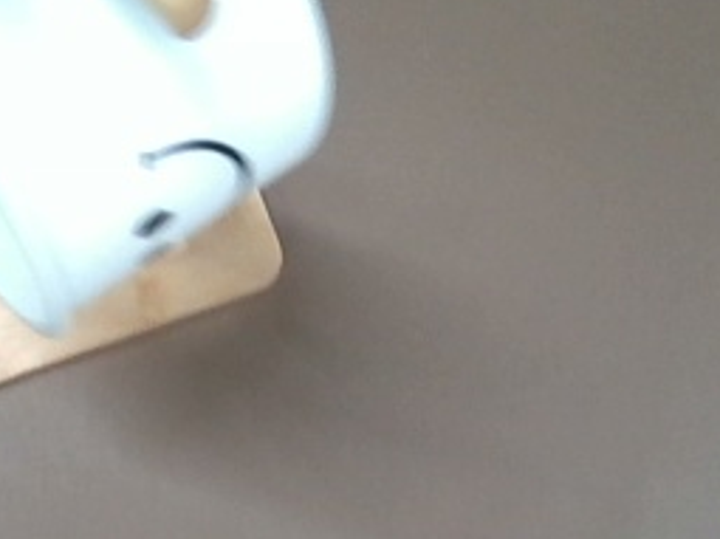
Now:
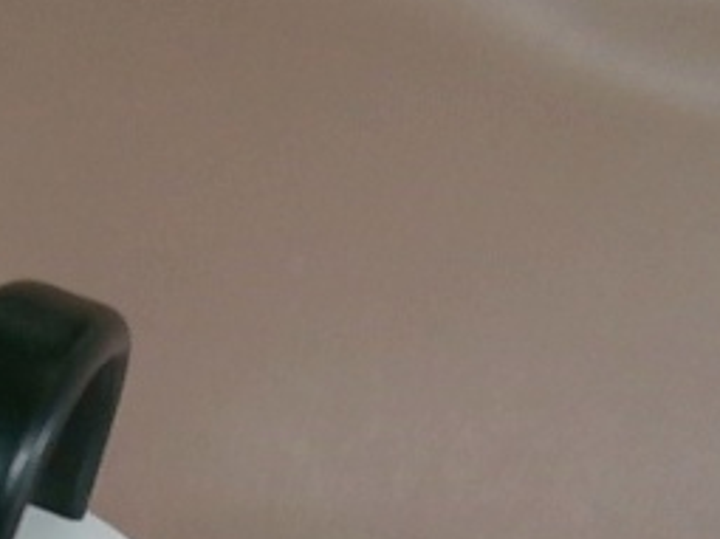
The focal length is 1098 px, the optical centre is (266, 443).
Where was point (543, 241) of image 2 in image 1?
out of view
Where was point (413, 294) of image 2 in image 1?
out of view
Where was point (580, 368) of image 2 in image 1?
out of view
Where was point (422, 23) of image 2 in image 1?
out of view
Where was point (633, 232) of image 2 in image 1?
out of view
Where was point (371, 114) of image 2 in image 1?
out of view
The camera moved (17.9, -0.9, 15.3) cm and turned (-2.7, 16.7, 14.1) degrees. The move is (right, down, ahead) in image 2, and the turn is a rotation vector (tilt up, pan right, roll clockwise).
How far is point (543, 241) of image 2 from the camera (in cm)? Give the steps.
Same point in image 1: out of view, so can't triangulate
Depth by eye ≈ 52.2 cm
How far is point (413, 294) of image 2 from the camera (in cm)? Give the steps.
Same point in image 1: out of view, so can't triangulate
Depth by eye ≈ 49.5 cm
